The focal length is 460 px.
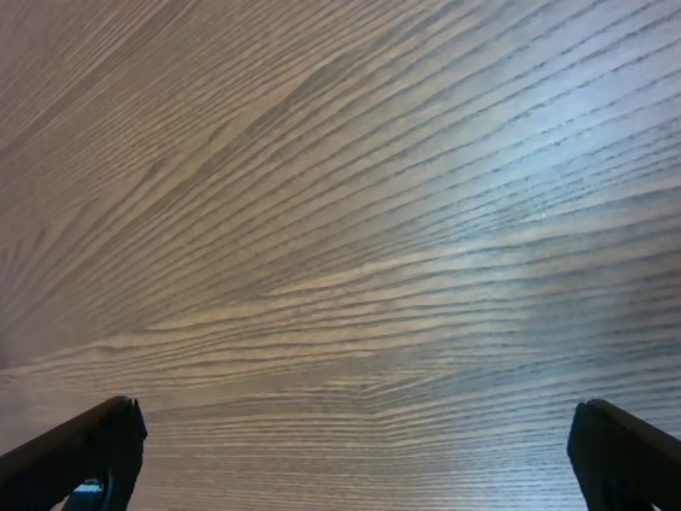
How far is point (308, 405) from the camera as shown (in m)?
0.32

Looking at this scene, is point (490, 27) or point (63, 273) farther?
point (63, 273)

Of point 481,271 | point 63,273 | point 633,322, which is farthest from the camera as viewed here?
point 63,273

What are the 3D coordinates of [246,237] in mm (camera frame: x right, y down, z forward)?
(-65, -12, 323)

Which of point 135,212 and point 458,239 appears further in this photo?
point 135,212

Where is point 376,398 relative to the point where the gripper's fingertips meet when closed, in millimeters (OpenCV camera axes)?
(20, 55, 194)

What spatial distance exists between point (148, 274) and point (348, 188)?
0.665ft

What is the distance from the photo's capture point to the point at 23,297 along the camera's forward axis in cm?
49.3

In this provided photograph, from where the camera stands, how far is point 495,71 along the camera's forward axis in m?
0.22

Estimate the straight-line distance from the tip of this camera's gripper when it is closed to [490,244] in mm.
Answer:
167

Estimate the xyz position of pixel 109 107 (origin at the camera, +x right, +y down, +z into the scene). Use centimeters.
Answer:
(-18.6, -12.0, 37.6)

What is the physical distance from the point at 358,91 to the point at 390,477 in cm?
23.9

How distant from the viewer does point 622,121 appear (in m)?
0.20

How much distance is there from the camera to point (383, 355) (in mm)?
282

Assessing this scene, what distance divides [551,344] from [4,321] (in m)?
0.56

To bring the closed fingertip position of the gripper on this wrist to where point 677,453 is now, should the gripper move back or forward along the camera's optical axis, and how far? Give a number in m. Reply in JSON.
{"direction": "back", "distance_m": 0.029}

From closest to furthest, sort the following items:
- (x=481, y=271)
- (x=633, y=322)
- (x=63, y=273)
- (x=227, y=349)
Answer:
(x=633, y=322), (x=481, y=271), (x=227, y=349), (x=63, y=273)

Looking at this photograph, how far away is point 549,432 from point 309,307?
15.8 cm

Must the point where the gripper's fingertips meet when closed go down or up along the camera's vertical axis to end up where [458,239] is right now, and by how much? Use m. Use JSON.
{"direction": "up", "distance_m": 0.043}

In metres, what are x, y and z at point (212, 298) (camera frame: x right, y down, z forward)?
(-0.096, 0.032, 0.350)

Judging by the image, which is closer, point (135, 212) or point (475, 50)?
point (475, 50)

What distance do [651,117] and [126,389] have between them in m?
0.44

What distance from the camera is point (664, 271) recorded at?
201 millimetres

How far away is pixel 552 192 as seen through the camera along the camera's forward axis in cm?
22.0

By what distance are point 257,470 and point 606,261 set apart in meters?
0.29

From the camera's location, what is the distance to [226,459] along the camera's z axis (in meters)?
0.37

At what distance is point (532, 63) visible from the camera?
0.707 feet
